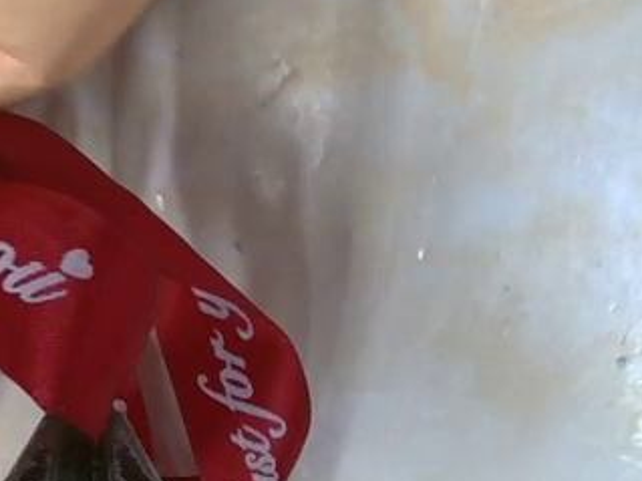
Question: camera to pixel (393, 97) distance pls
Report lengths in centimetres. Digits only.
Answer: 16.8

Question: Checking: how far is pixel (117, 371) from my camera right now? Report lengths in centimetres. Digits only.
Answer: 12.6

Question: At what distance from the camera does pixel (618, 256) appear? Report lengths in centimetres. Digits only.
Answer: 16.9

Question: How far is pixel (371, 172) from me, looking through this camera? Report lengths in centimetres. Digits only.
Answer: 17.2

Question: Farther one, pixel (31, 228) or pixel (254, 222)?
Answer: pixel (254, 222)

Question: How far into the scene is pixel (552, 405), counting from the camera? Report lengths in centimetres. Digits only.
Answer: 17.7

